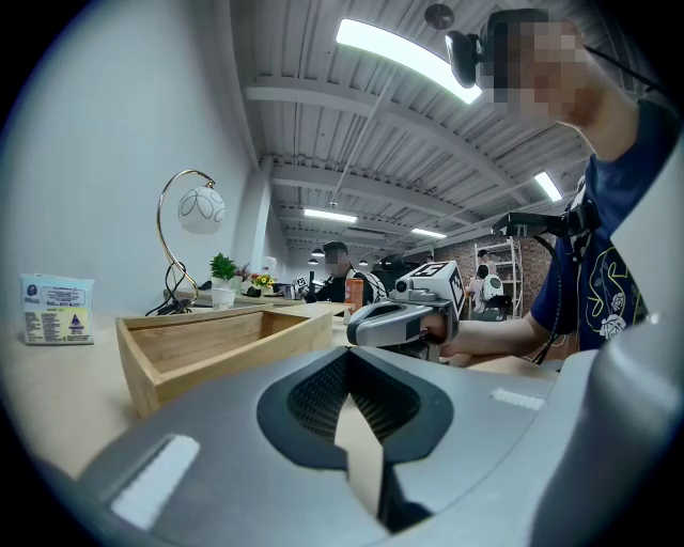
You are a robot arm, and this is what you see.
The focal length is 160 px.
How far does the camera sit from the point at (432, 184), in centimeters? 280.1 centimeters
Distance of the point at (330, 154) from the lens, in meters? 2.358 meters
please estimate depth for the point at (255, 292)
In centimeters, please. 100.9 centimeters
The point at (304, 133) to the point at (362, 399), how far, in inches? 113.8 inches
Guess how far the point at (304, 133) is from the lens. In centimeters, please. 192.5 centimeters
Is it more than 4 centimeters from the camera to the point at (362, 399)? yes
